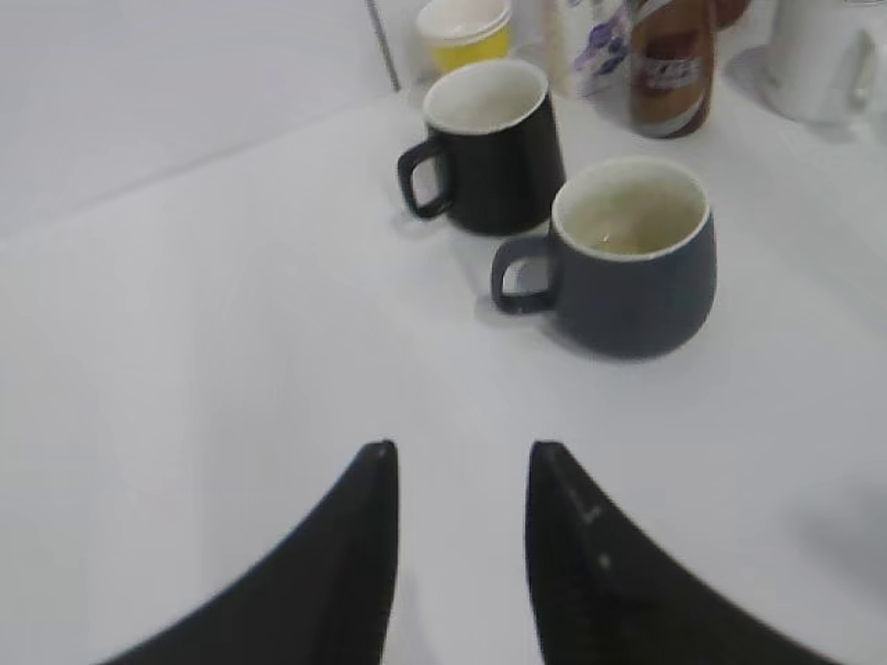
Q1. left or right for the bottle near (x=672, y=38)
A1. That's right.

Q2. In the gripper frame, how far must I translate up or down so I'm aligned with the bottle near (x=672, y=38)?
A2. You'd move 3.2 inches up.

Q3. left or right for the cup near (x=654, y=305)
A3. That's right.

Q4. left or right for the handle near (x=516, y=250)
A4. That's right.

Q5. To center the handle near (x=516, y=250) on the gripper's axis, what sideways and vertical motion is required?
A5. You'd move 1.4 inches right and 1.0 inches down.

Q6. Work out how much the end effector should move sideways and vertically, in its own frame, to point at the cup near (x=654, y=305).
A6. Shift 4.0 inches right and 1.8 inches down.

